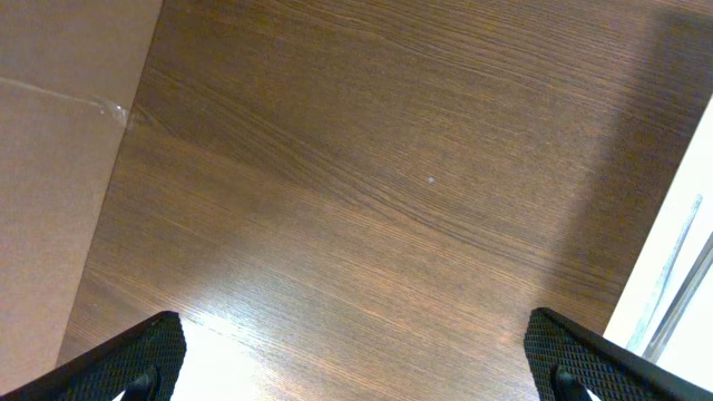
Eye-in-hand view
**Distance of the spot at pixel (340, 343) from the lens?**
39.1 centimeters.

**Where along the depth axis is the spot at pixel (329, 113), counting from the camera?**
38.8 centimeters.

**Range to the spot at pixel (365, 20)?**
37.9 centimeters.

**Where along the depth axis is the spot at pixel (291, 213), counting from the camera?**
39.8 centimeters.

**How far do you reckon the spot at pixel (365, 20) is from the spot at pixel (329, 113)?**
10.4 centimeters.

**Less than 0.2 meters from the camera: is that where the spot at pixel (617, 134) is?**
Nope.

